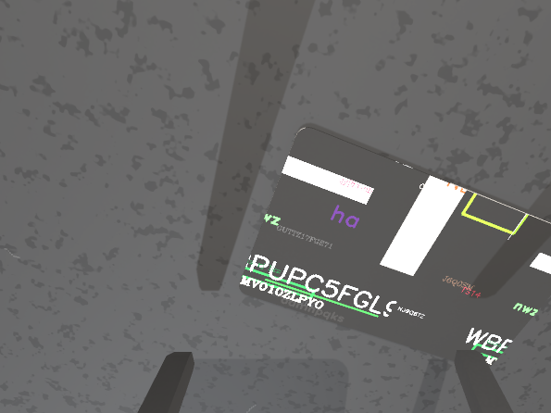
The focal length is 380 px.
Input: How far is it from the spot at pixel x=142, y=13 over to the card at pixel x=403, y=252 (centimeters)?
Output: 8.5 cm
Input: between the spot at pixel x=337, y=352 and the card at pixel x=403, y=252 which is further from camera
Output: the spot at pixel x=337, y=352
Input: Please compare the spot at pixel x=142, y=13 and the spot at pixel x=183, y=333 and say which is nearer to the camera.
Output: the spot at pixel x=142, y=13
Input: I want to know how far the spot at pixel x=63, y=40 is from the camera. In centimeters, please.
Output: 9.1 cm
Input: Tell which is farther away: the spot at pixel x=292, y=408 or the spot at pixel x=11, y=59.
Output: the spot at pixel x=292, y=408
